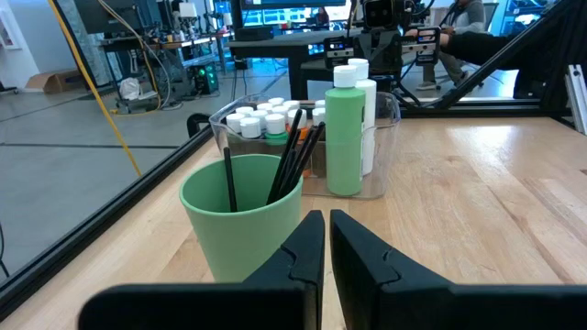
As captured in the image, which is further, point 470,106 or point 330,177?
point 470,106

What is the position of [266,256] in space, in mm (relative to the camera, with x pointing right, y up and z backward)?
(-20, -59, -199)

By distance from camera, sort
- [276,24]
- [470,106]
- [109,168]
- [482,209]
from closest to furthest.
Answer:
[482,209], [470,106], [276,24], [109,168]

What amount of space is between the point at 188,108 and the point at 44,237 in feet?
8.607

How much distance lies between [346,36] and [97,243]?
0.474m

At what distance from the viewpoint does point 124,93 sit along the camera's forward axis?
411.7 cm

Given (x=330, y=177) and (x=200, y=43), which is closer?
(x=330, y=177)

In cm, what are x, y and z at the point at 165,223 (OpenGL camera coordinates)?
(-16.6, -7.0, -37.7)

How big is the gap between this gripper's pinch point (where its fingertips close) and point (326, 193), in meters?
0.300

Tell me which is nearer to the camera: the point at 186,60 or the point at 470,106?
the point at 470,106

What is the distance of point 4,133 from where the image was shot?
3521mm

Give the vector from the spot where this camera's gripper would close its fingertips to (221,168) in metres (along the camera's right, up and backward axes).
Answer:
(-0.071, 0.019, -0.134)

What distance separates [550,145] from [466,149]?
0.142 m

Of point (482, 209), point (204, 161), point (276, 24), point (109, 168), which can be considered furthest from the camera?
point (109, 168)

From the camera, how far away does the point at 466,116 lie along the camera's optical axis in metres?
0.655

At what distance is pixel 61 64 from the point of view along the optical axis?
5251 mm

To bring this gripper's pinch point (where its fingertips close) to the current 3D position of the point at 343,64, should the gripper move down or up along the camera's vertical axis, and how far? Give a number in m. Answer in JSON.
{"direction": "up", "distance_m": 0.198}

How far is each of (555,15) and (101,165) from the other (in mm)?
2966

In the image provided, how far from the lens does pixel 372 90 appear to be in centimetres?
36.3

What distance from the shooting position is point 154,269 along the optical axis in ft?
0.999

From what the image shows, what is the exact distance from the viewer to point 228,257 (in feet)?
0.645

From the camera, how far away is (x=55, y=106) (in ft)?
15.100

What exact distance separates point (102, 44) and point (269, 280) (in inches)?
178.44

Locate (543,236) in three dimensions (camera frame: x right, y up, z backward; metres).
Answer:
(0.263, -0.072, -0.312)

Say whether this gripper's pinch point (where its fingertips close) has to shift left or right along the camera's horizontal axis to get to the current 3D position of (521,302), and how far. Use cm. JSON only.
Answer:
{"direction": "right", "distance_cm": 1.7}

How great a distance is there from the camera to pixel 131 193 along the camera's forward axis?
1.384 feet
